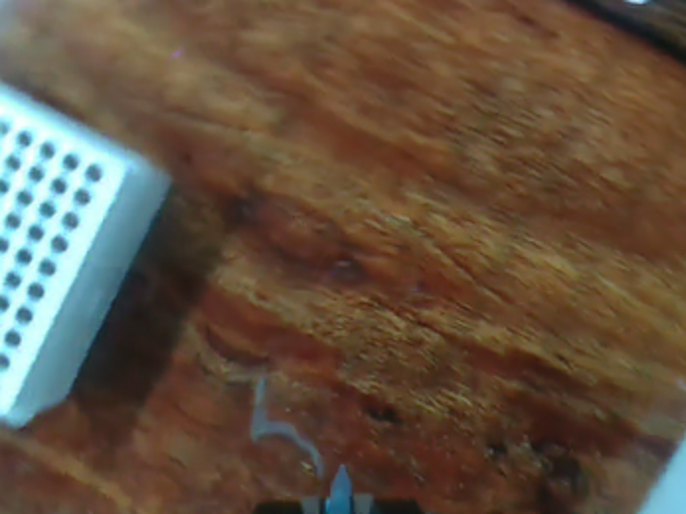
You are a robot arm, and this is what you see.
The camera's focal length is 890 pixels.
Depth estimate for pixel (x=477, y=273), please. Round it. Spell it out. sixteen inches
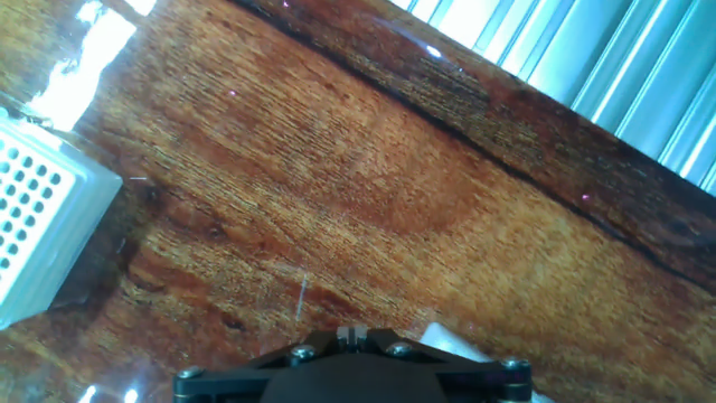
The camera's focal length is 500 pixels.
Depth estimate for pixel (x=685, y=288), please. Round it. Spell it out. fifteen inches
